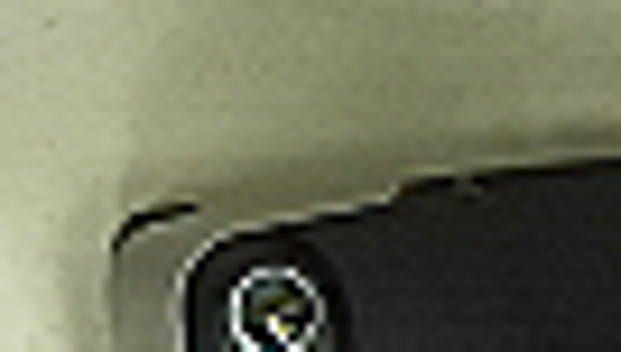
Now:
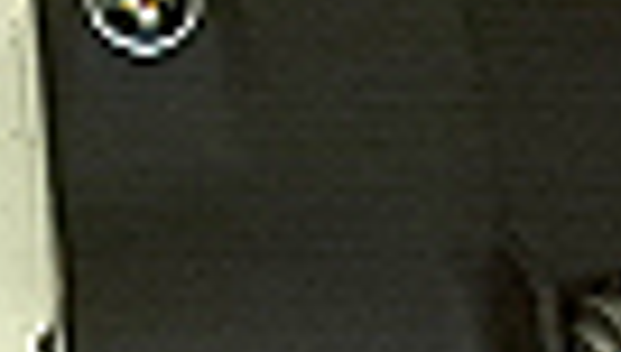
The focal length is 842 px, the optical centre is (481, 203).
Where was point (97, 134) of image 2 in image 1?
out of view
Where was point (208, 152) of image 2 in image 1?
out of view
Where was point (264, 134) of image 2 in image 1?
out of view
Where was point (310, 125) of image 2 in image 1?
out of view
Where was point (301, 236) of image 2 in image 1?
out of view
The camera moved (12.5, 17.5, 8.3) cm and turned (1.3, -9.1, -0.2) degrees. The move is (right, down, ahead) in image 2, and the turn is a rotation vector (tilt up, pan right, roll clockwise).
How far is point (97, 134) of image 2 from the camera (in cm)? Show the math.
Match in image 1: out of view, so can't triangulate
Estimated depth ≈ 41.0 cm
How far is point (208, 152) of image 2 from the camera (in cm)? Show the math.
Match in image 1: out of view, so can't triangulate
Estimated depth ≈ 42.3 cm
